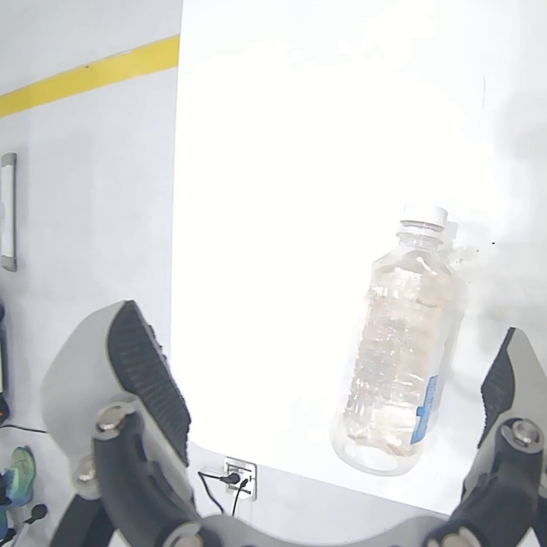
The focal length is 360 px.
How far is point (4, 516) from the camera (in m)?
1.455
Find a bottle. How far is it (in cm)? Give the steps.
Position in the image: (379, 431)
Endpoints: (371, 473), (436, 207)
Apparent size = sqrt((436 - 371)^2 + (473 - 207)^2) = 274 px
Physical size ≈ 21.4 cm
Depth = focal length * physical size / apparent size = 360 * 21.4 / 274 = 28.1 cm
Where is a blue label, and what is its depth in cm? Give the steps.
Position in the image: (432, 382)
Endpoints: (416, 442), (430, 378)
Apparent size = sqrt((430 - 416)^2 + (442 - 378)^2) = 66 px
Physical size ≈ 4.5 cm
Depth = focal length * physical size / apparent size = 360 * 4.5 / 66 = 24.5 cm
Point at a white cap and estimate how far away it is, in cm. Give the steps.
Position in the image: (432, 216)
Endpoints: (402, 211), (446, 220)
Apparent size = sqrt((446 - 402)^2 + (220 - 211)^2) = 45 px
Physical size ≈ 3.3 cm
Depth = focal length * physical size / apparent size = 360 * 3.3 / 45 = 26.4 cm
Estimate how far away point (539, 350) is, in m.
0.245
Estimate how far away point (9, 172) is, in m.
1.363
